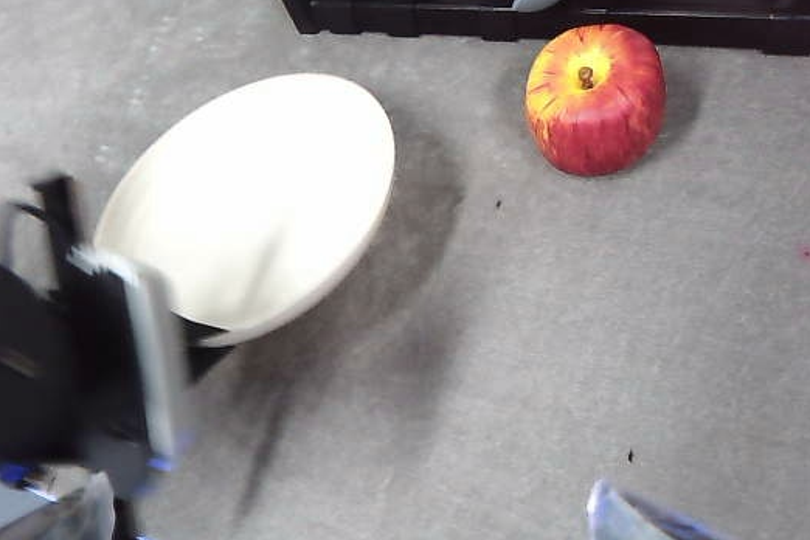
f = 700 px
range to the apple near <593, 100> from gripper tips: 11 in
